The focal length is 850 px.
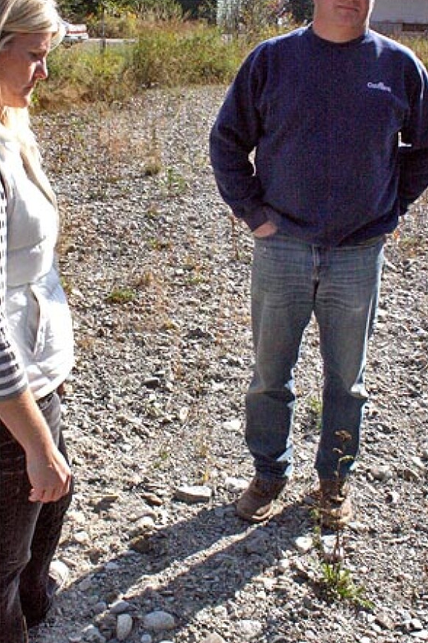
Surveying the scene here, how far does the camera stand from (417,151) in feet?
10.1

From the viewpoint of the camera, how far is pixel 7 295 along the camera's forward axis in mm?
1888

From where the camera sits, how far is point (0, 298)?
1.73 meters

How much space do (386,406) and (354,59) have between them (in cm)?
210

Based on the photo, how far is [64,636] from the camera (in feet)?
8.89

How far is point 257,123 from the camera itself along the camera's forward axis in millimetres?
3014

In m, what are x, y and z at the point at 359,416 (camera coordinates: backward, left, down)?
(-3.25, -0.54, 0.35)

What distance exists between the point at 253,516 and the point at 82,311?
8.13 feet

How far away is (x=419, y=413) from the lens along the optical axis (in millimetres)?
4373

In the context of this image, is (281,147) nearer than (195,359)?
Yes

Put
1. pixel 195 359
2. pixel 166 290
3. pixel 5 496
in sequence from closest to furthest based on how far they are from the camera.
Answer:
pixel 5 496 → pixel 195 359 → pixel 166 290

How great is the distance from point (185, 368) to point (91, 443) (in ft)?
3.10

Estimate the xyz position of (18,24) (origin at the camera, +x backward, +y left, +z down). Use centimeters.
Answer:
(-179, 42, -64)

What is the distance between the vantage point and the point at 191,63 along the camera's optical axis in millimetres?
14683

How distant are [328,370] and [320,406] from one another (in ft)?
3.82

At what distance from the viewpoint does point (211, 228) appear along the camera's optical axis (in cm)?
719

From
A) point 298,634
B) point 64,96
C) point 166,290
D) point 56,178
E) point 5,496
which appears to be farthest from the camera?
point 64,96

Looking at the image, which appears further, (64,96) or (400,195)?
(64,96)

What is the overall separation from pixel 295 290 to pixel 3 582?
1432 millimetres

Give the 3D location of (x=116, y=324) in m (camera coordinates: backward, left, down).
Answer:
(-5.25, 0.60, 0.02)

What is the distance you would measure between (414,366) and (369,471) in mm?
1257

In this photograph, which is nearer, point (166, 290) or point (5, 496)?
point (5, 496)

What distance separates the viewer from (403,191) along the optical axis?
3.16 metres
